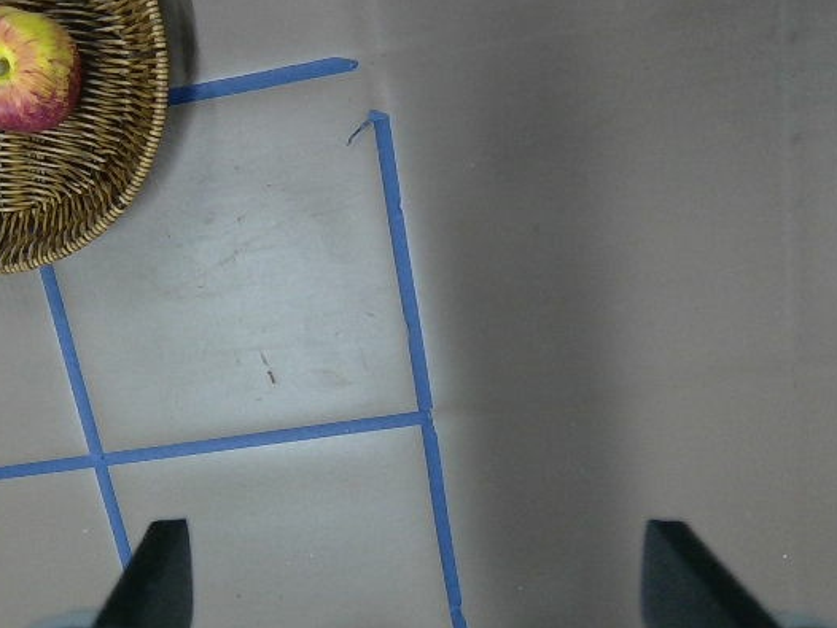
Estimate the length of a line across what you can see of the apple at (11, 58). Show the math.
True size ≈ 6.5 cm
Edge pixels: (11, 7), (11, 131)
Size in the image = 131 − 7 = 124 px
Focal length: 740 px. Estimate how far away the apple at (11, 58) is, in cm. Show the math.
Depth = focal length × true size / size in the image = 740 × 6.5 / 124 = 38.8 cm
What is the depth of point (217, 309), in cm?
49.1
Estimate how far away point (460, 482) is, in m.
0.509
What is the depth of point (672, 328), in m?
0.472
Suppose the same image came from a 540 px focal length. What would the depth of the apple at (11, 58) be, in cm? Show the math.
Depth = focal length × true size / size in the image = 540 × 6.5 / 124 = 28.3 cm
